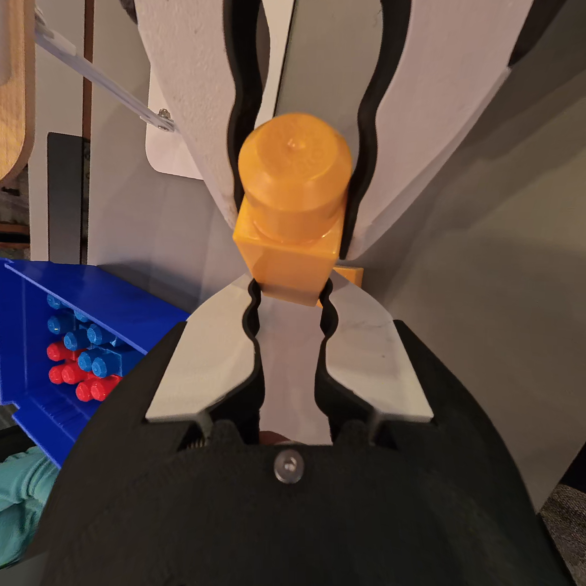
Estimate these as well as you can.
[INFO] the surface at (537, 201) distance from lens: 16.4 cm
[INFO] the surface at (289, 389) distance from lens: 26.4 cm
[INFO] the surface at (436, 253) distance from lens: 19.2 cm
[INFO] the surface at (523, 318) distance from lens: 17.5 cm
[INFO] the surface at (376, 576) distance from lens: 3.7 cm
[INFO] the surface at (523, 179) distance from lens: 16.5 cm
